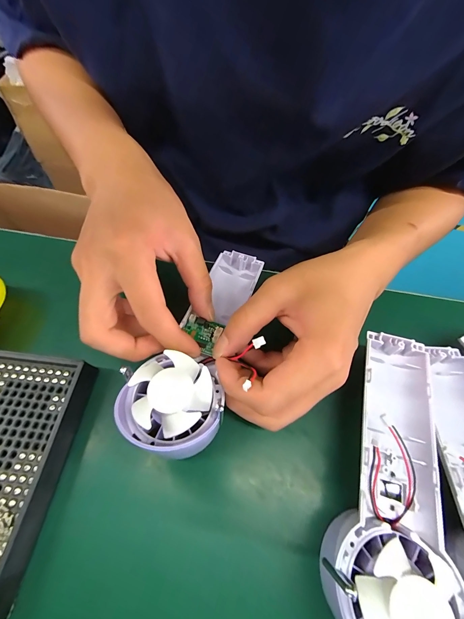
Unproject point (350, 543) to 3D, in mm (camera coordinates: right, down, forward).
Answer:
(63, 124, 140)

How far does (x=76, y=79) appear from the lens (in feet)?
0.768

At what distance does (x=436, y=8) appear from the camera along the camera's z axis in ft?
0.472

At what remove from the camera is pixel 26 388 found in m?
0.186

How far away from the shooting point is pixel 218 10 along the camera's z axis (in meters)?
0.163

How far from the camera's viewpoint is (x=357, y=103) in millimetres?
187

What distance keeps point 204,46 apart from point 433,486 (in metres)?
0.315

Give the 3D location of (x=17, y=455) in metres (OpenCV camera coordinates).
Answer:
(-0.135, 0.092, 0.166)

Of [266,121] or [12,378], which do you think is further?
[266,121]

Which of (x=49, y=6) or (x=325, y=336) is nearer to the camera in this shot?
(x=325, y=336)

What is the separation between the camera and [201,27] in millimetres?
173

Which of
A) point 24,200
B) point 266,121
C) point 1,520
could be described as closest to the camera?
point 1,520

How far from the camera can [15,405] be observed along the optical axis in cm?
18.1

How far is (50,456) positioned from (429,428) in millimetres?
236

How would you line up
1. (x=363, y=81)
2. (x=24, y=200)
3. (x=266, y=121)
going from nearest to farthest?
(x=363, y=81), (x=266, y=121), (x=24, y=200)

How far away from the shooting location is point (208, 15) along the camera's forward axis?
0.166m

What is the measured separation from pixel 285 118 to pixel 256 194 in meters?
0.105

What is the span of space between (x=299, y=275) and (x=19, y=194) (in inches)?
36.86

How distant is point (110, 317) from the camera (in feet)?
0.536

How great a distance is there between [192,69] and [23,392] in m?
0.269

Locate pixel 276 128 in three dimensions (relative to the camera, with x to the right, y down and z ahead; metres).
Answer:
(0.035, -0.146, 0.212)

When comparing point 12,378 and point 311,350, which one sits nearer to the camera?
point 311,350

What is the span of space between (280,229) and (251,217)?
3.8cm
